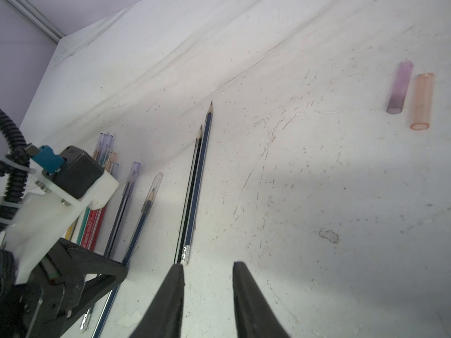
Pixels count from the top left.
How far ahead, along the approach direction, is the blue plug from the gripper fingers? Answer: 0.066 m
How far to the left or right of where the gripper is pointing is the blue plug? Answer: left 0.121 m
